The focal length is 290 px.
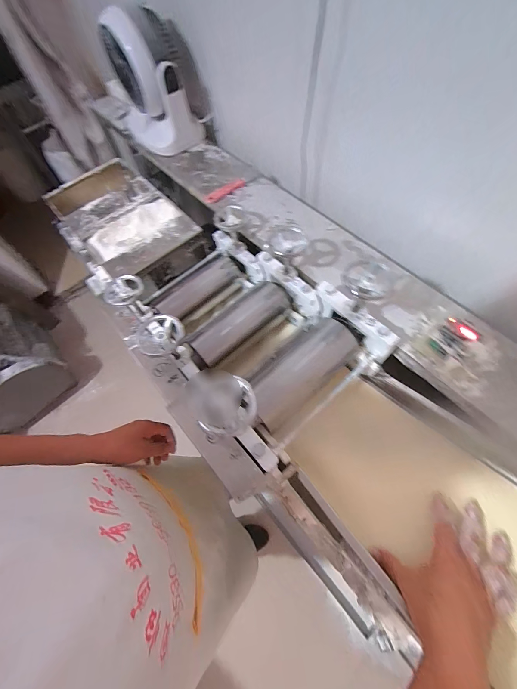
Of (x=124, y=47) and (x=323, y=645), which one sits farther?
(x=323, y=645)

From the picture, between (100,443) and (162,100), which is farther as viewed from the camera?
(162,100)

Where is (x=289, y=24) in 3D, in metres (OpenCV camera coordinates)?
(0.070, -0.723, 0.638)

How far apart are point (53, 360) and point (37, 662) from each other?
1.550 metres

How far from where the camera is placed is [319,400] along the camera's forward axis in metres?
0.501

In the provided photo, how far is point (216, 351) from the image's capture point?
585 millimetres

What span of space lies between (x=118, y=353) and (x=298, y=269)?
1760 millimetres

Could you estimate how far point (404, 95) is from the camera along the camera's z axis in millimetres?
536

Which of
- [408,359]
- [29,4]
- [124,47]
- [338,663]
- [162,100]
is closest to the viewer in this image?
[408,359]

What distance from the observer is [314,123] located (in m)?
0.629

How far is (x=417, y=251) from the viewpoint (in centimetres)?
66.2

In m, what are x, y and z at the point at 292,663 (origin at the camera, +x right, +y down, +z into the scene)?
(0.134, 1.275, 1.156)

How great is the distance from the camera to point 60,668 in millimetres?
191

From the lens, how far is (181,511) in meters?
0.503

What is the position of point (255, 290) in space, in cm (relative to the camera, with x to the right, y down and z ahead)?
(-0.7, -12.3, 64.7)

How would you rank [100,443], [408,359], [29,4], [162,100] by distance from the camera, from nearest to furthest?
[100,443], [408,359], [162,100], [29,4]

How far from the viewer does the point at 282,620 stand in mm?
1230

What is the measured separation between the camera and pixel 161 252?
0.770 meters

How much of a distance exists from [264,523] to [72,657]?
1310 millimetres

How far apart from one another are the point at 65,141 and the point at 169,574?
183.9 centimetres

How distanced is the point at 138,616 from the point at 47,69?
1578 mm

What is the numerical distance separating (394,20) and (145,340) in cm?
62.2

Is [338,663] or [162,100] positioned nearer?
[162,100]
